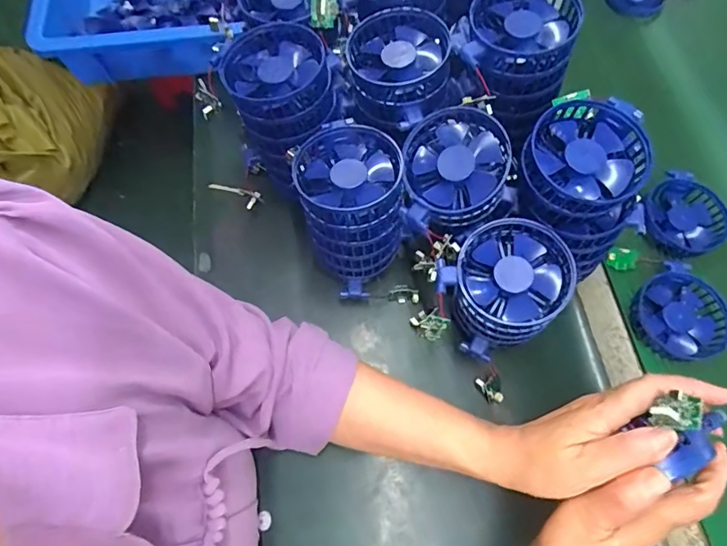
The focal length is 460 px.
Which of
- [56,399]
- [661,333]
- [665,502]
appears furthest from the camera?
[661,333]

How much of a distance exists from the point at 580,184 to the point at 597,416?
171mm

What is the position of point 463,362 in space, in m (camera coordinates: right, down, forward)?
(0.100, 0.089, 0.461)

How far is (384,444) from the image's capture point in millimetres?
373

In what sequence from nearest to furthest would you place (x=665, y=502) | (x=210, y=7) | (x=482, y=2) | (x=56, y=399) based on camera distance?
1. (x=56, y=399)
2. (x=665, y=502)
3. (x=482, y=2)
4. (x=210, y=7)

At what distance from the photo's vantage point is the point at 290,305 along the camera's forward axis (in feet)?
1.630

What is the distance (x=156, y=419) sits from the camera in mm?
242

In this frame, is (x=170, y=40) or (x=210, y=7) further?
(x=210, y=7)

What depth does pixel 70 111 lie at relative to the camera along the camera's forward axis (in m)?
1.193

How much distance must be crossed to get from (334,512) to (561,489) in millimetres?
201

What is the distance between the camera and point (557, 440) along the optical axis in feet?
1.037

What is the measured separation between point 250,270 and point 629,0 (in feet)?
2.125

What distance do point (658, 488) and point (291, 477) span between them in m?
0.288

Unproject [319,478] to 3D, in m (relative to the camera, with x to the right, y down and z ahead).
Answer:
(-0.039, 0.185, 0.426)

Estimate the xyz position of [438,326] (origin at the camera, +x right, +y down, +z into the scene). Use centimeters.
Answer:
(6.4, 4.5, 39.5)

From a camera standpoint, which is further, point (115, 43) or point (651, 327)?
point (115, 43)

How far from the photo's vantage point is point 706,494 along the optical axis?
0.310 m

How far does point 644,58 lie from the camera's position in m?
0.537

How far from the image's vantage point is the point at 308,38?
40.4cm

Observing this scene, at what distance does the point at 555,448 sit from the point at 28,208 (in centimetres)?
33.0

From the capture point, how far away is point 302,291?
502 mm

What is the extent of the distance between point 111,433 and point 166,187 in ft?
4.511

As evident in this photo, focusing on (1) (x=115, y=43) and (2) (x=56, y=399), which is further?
(1) (x=115, y=43)
